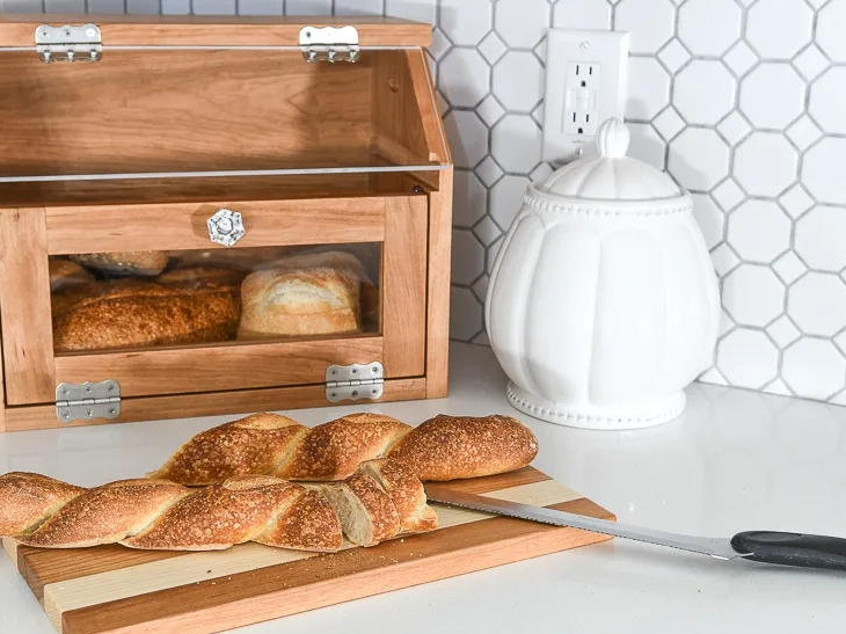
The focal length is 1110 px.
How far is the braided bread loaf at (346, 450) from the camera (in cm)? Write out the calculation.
Endpoints: (172, 455), (539, 448)
Physical size ≈ 31.6 cm
Size in the image = √((539 − 172)² + (455 − 448)²) = 367 px
Depth = focal length × physical size / size in the image = 1110 × 31.6 / 367 = 95.6 cm
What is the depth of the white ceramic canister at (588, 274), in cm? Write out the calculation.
Endpoints: (607, 119), (606, 430)
Physical size ≈ 32.2 cm
Size in the image = √((607 − 606)² + (430 − 119)²) = 311 px
Depth = focal length × physical size / size in the image = 1110 × 32.2 / 311 = 114.9 cm
